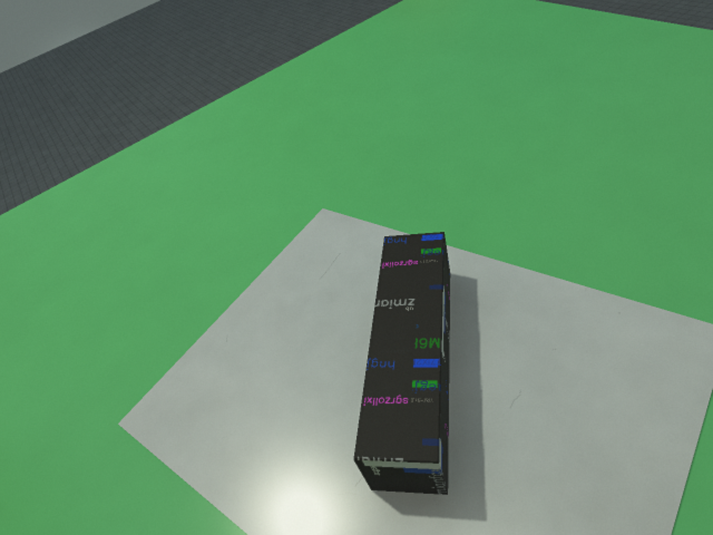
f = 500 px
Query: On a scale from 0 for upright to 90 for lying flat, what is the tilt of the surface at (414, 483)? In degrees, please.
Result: 0 deg
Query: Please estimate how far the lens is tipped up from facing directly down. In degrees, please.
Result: 45 deg
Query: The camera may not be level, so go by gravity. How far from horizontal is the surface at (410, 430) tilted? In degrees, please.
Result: 0 deg
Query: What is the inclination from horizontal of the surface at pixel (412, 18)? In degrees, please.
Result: 0 deg
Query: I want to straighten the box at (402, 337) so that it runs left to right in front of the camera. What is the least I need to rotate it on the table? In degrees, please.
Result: 82 deg
